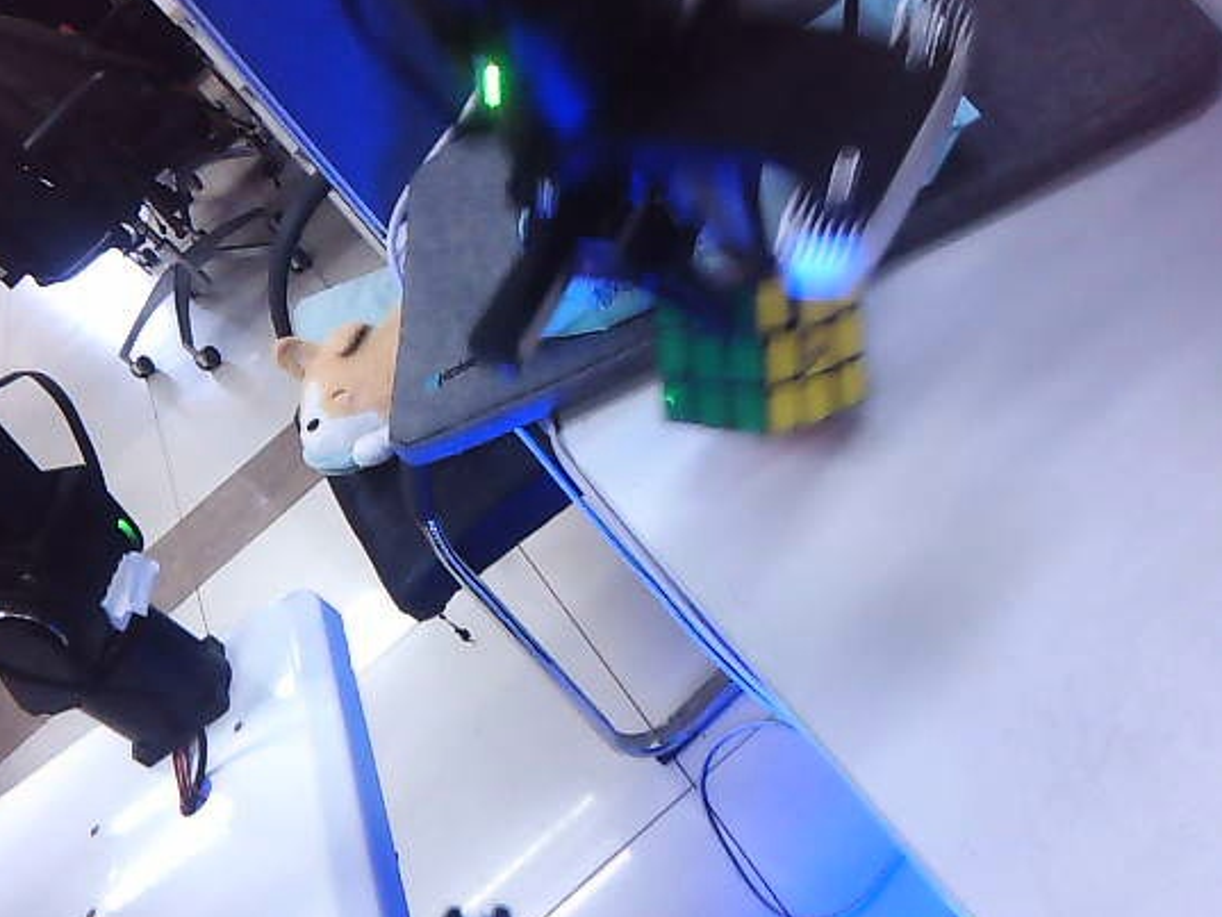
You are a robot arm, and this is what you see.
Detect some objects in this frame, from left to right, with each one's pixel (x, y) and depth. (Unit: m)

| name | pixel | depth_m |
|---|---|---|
| corgi plush toy | [347, 378] | 1.156 |
| gray chair | [428, 535] | 1.016 |

